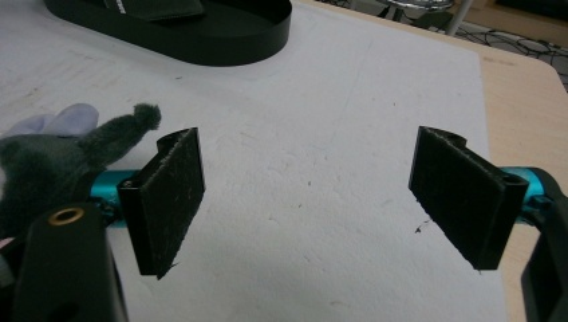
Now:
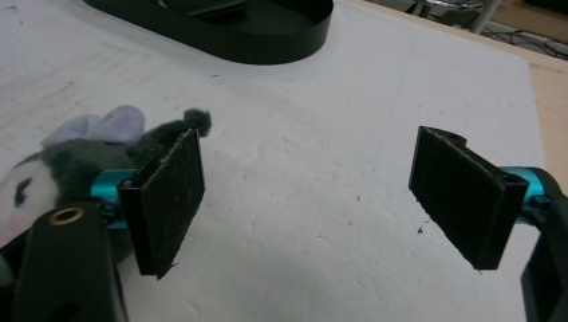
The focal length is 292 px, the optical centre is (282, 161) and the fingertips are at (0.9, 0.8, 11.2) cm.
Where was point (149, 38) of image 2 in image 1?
[115, 45]
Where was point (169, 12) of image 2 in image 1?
[133, 20]
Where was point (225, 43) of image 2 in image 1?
[188, 47]
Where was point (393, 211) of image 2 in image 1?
[341, 193]
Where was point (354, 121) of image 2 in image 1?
[310, 114]
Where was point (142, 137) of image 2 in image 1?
[93, 130]
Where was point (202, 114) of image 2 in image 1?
[151, 108]
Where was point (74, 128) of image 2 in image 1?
[30, 125]
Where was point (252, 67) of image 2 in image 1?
[215, 69]
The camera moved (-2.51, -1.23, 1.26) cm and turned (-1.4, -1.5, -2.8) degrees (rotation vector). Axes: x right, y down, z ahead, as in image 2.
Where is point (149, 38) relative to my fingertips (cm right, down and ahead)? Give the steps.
Match in image 1: (115, 45)
Lens distortion: small
Without the rotation = (115, 45) rotated by (1.4, 1.5, 2.8) degrees = (129, 31)
Disparity in x = 129 − 149 = -20 px
Pixels from centre = 129 − 282 = -153 px
Depth = (focal length × move right − pixels from centre × move ahead) ÷ disparity = (292 × (-2.51) − (-153) × 1.26) ÷ (-20) = (-732.92 − (-192.78)) ÷ (-20) = -540.14 ÷ (-20) = 27.0 cm
Right of the camera ≈ -12.5 cm
Down from the camera ≈ -11.5 cm
Offset = (right, down, depth) − fingertips = (-12.5, -11.5, 27.0) − (0.9, 0.8, 11.2) = (-13.4, -12.3, 15.8) cm
Between the fingers? no
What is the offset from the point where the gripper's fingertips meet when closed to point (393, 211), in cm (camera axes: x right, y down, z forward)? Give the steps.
Match in image 1: (341, 193)
Lens distortion: small
Without the rotation = (341, 193) rotated by (1.4, 1.5, 2.8) degrees = (347, 189)
Disparity in x = 347 − 393 = -46 px
Pixels from centre = 347 − 282 = 65 px
Depth = (focal length × move right − pixels from centre × move ahead) ÷ disparity = (292 × (-2.51) − 65 × 1.26) ÷ (-46) = (-732.92 − 81.9) ÷ (-46) = -814.82 ÷ (-46) = 17.7 cm
Right of the camera = (x − centre x) × depth ÷ focal length = (393 − 282) × 17.7 ÷ 292 = 6.7 cm
Down from the camera = (y − centre y) × depth ÷ focal length = (211 − 161) × 17.7 ÷ 292 = 3.0 cm
Offset = (right, down, depth) − fingertips = (6.7, 3.0, 17.7) − (0.9, 0.8, 11.2) = (5.8, 2.2, 6.5) cm
Between the fingers? no
